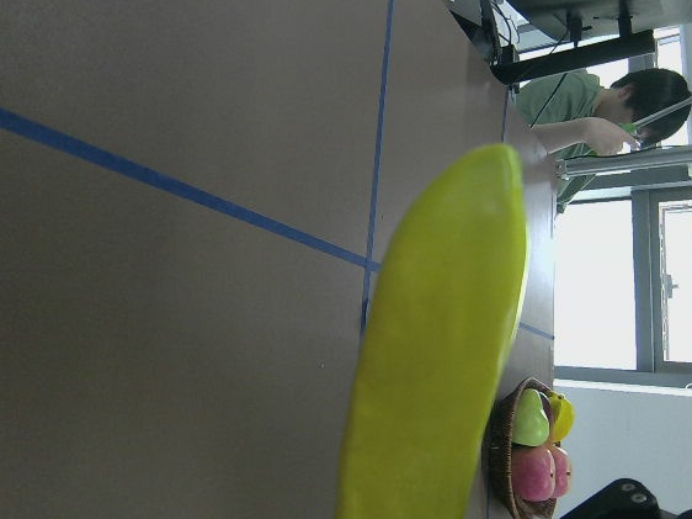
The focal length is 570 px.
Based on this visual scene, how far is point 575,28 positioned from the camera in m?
1.089

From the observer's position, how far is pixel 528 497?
87.8 cm

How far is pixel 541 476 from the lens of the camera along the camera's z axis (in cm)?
86.7

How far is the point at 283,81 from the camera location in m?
0.486

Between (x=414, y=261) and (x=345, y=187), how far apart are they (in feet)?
1.450

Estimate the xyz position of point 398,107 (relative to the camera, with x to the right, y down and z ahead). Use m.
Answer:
(0.061, -0.176, 0.660)

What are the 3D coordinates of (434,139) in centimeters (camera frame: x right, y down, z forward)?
(11.5, -15.6, 74.4)

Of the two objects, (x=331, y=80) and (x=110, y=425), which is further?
(x=331, y=80)

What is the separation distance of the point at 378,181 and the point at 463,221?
0.498 m

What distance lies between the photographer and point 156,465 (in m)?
0.367

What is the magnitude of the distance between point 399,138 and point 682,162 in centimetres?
83.0

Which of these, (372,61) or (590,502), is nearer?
(590,502)

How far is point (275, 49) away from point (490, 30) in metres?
0.775

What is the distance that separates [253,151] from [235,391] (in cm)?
18.5

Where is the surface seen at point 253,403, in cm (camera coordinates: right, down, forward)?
(-7.2, 11.1, 44.3)

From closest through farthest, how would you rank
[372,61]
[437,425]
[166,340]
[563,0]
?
[437,425] < [166,340] < [372,61] < [563,0]

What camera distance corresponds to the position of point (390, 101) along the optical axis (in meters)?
0.646

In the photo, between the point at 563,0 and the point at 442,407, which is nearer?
the point at 442,407

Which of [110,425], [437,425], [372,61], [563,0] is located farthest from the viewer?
[563,0]

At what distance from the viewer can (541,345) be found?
1.160 meters

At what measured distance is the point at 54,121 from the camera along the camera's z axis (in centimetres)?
31.7

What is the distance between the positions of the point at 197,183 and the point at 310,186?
13.4 centimetres

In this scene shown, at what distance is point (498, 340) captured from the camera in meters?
0.125
